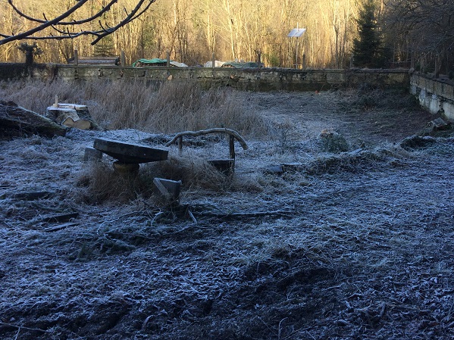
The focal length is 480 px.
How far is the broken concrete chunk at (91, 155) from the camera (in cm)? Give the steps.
Endpoints: (83, 154), (102, 154)
Physical size ≈ 20.5 cm
Size in pixels = 102 - 83 = 19 px
Depth = focal length · physical size / size in pixels = 480 · 20.5 / 19 = 517.9 cm
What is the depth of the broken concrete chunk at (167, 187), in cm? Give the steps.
Endpoints: (153, 182), (181, 182)
Physical size ≈ 23.6 cm
Size in pixels = 181 - 153 = 28 px
Depth = focal length · physical size / size in pixels = 480 · 23.6 / 28 = 404.6 cm
